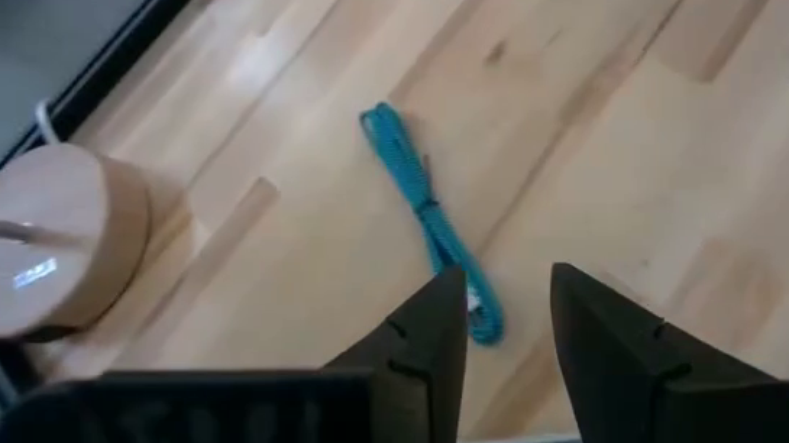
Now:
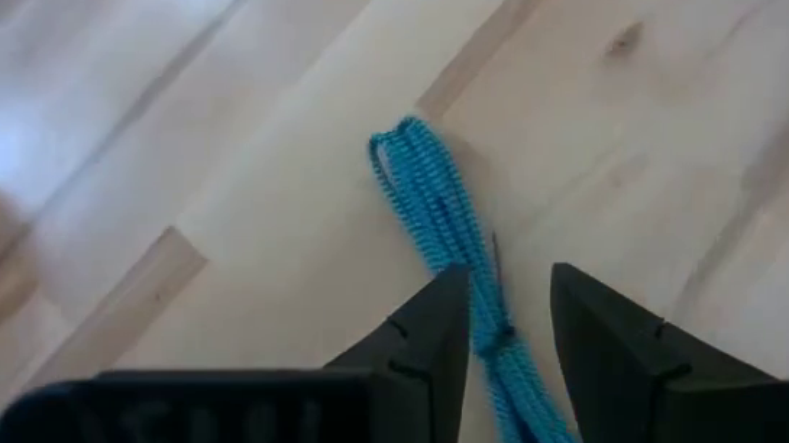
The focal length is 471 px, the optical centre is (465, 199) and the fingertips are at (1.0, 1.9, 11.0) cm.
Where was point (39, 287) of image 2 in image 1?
[194, 216]
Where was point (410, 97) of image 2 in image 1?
[383, 92]
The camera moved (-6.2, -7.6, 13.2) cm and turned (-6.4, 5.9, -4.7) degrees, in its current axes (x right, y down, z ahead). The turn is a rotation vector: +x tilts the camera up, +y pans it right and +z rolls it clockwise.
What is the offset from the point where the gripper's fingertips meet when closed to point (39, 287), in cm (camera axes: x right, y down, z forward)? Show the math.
Match in image 1: (194, 216)
Lens distortion: small
With the camera's turn undone = (194, 216) rotated by (6.4, -5.9, 4.7) degrees = (125, 137)
Disparity in y = 137 - 287 = -150 px
Pixels from centre = 137 - 199 = -62 px
Depth = (focal length × move down - pixels from centre × move ahead) / disparity = (471 × (-7.6) - (-62) × 13.2) / (-150) = (-3579.6 - (-818.4)) / (-150) = -2761.2 / (-150) = 18.4 cm
Right of the camera ≈ -16.9 cm
Down from the camera ≈ 3.5 cm
Offset = (right, down, depth) - fingertips = (-16.9, 3.5, 18.4) - (1.0, 1.9, 11.0) = (-17.9, 1.6, 7.4) cm
Between the fingers? no
